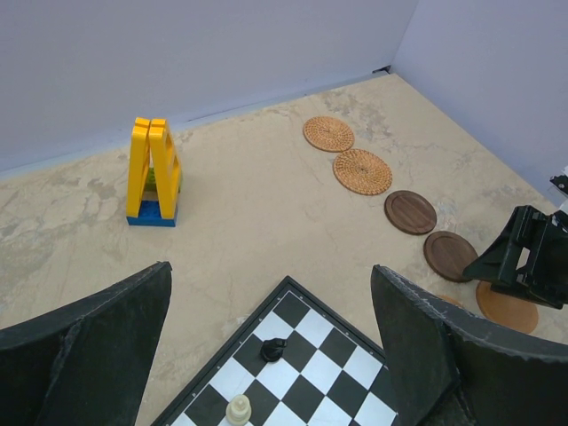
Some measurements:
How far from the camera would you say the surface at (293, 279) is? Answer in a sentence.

The depth of the surface at (293, 279) is 45.5 cm.

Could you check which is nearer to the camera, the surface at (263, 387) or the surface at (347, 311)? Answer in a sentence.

When the surface at (263, 387) and the surface at (347, 311) are compared by distance to the camera, the closer is the surface at (263, 387).

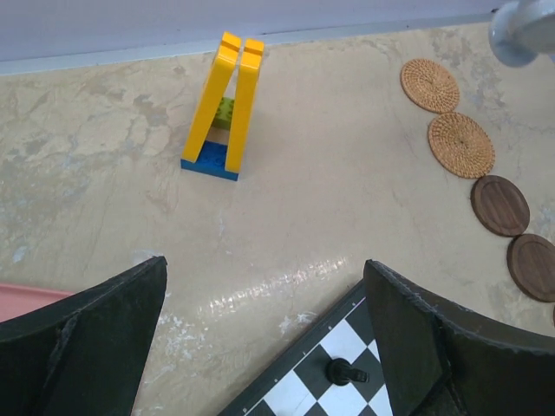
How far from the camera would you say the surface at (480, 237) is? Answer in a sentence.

The depth of the surface at (480, 237) is 43.9 cm.

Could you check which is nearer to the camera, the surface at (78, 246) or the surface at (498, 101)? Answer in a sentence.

When the surface at (78, 246) and the surface at (498, 101) are compared by distance to the camera, the closer is the surface at (78, 246).

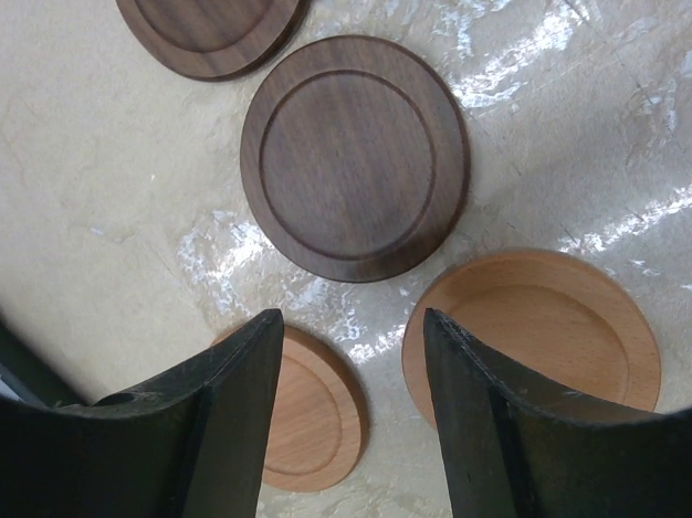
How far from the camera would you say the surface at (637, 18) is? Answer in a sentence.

The depth of the surface at (637, 18) is 12.5 cm.

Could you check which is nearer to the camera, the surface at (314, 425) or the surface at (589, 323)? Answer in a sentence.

When the surface at (314, 425) and the surface at (589, 323) are compared by distance to the camera, the closer is the surface at (589, 323).

